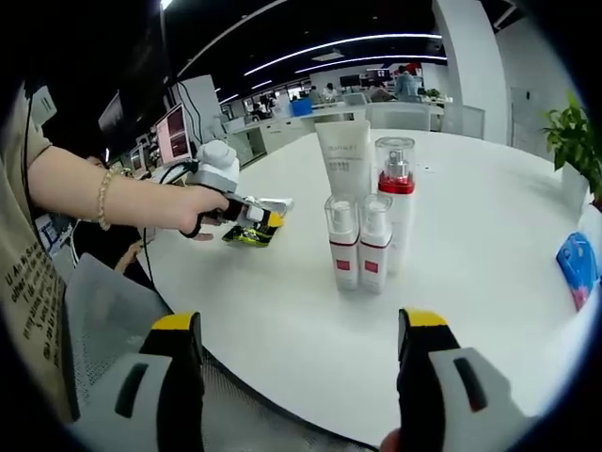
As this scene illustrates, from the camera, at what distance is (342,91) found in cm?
439.5

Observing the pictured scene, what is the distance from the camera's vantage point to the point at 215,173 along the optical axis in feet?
0.847

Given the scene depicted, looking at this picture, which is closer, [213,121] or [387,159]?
[387,159]

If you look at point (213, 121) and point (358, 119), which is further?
point (213, 121)

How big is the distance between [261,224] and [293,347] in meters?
0.205

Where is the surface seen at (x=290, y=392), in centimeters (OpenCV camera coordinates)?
(-0.9, 16.6, 14.5)

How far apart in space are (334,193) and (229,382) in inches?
10.15

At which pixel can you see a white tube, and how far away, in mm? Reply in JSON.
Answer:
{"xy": [345, 158], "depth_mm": 188}

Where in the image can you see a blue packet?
(575, 266)

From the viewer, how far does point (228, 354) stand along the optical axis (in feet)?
0.626

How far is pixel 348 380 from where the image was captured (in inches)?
5.67

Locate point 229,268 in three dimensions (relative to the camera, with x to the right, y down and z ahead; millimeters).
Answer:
(-119, 75, 321)

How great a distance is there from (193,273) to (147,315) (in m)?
0.128

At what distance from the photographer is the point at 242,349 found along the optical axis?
0.640 ft

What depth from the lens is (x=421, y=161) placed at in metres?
0.493

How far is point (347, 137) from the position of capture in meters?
0.176

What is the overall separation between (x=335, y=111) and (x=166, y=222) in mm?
2741

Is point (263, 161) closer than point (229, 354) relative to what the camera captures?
No

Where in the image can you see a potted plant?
(574, 141)

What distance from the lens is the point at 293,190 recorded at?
1.667ft

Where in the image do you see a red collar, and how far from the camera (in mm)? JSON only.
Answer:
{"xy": [396, 188], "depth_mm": 170}
